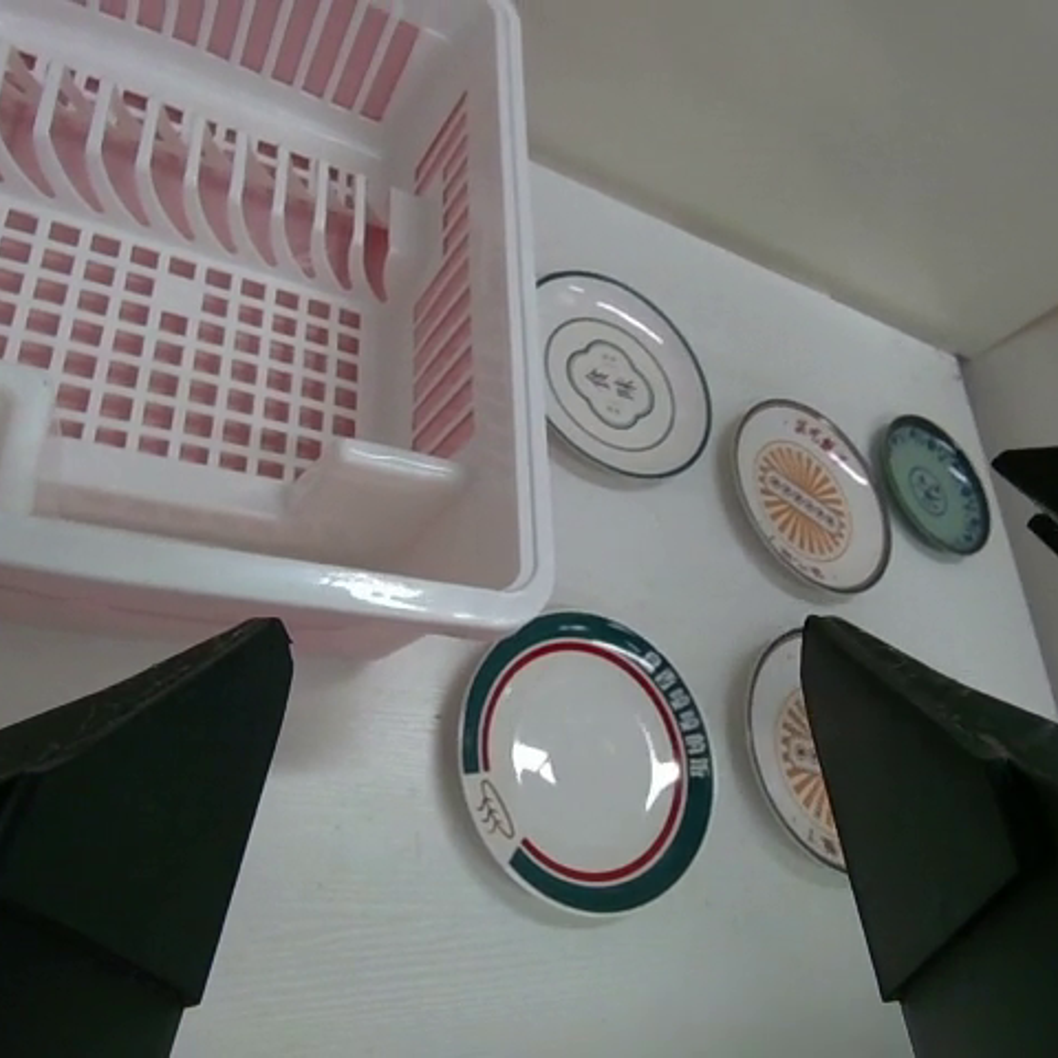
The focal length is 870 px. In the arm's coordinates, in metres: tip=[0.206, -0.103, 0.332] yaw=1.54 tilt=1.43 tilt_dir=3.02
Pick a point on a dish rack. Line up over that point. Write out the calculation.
Dish rack: pixel (197, 252)
Where the gripper would land: (195, 874)
Gap right in the picture ≈ -0.069 m
Gap up in the picture ≈ 0.332 m
Picture right, in the arm's axes = (cos(yaw), sin(yaw)) = (cos(1.54), sin(1.54)) = (0.031, 1.000)
Picture up, in the arm's axes = (-sin(yaw), cos(yaw)) = (-1.000, 0.031)
Move = gap right * picture right + gap up * picture up = -0.069 * (0.031, 1.000) + 0.332 * (-1.000, 0.031) = (-0.334, -0.059) m
Goal = tip + move = (0.206, -0.103) + (-0.334, -0.059) = (-0.128, -0.162) m
Length of the move = sqrt((-0.334)^2 + (-0.059)^2) = 0.339 m
Lined up already (within 0.02 m)? 0.339 >= 0.02, so no
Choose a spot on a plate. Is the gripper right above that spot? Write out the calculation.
Plate: pixel (583, 737)
Where the gripper would land: (195, 874)
Gap right in the picture ≈ 0.206 m
Gap up in the picture ≈ 0.094 m
Picture right, in the arm's axes = (cos(yaw), sin(yaw)) = (cos(1.54), sin(1.54)) = (0.031, 1.000)
Picture up, in the arm's axes = (-sin(yaw), cos(yaw)) = (-1.000, 0.031)
Move = gap right * picture right + gap up * picture up = 0.206 * (0.031, 1.000) + 0.094 * (-1.000, 0.031) = (-0.088, 0.209) m
Goal = tip + move = (0.206, -0.103) + (-0.088, 0.209) = (0.118, 0.106) m
Length of the move = sqrt((-0.088)^2 + 0.209^2) = 0.227 m
Lined up (within 0.02 m)? 0.227 >= 0.02, so no
